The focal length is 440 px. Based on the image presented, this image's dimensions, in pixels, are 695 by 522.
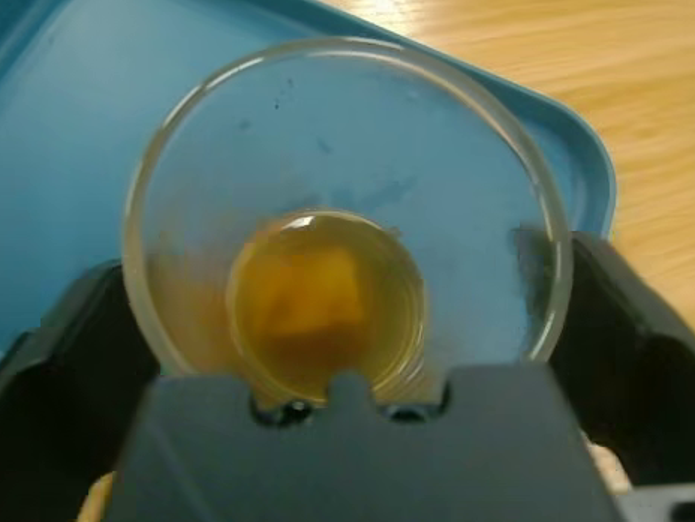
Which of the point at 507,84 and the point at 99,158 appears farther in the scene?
the point at 507,84

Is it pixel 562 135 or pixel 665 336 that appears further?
pixel 562 135

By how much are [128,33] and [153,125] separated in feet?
0.136

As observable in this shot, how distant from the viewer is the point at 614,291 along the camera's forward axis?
0.265 feet

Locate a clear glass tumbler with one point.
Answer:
(343, 120)

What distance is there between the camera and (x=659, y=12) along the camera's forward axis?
0.215 metres

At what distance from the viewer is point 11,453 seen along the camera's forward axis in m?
0.064

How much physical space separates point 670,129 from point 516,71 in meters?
0.071

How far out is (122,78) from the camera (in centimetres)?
16.9

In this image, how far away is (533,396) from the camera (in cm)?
5.5

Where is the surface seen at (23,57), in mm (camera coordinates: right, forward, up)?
(-121, 166, 76)

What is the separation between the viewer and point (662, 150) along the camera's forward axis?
0.191 meters

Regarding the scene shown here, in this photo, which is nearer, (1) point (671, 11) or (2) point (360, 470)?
(2) point (360, 470)

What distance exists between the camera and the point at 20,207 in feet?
0.493

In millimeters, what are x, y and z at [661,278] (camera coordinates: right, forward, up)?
(120, 173, -7)

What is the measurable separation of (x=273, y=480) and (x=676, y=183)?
0.682 feet

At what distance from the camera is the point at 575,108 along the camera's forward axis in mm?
192

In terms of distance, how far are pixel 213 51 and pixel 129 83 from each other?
1.34 inches

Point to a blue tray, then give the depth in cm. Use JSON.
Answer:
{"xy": [30, 150], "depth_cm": 15.7}
